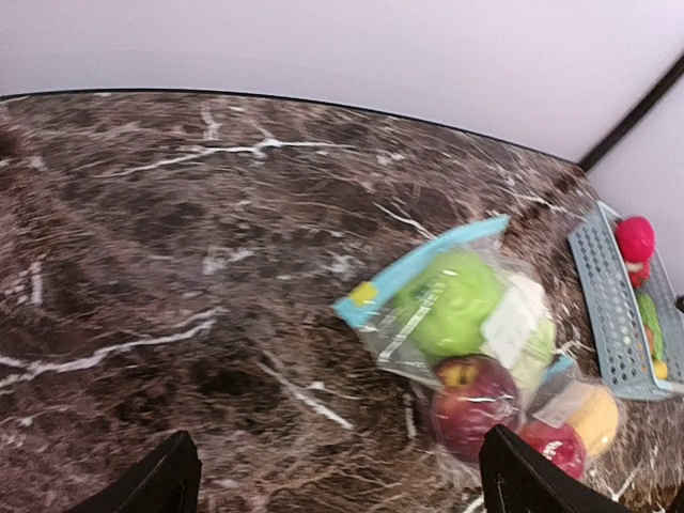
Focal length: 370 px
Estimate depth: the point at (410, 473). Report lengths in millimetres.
From the viewpoint of this photo, the point at (410, 473) is 251 mm away.
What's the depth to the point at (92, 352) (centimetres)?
The z-distance from the camera to the point at (92, 352) is 21.8 cm.
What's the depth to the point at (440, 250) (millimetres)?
The point at (440, 250) is at a depth of 237 mm.
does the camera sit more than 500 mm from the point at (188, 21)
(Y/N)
N.
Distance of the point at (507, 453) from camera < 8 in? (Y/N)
Y.
